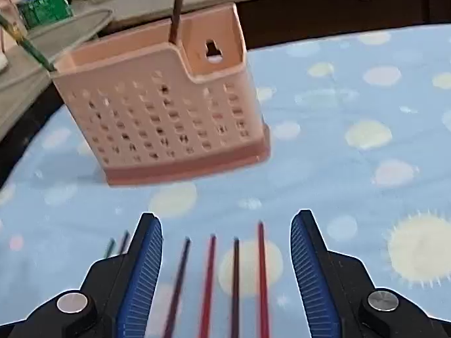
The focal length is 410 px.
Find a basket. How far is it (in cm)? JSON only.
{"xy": [159, 111], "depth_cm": 37.3}
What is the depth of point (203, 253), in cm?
33.0
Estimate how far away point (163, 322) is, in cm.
28.3
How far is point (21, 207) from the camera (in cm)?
44.7
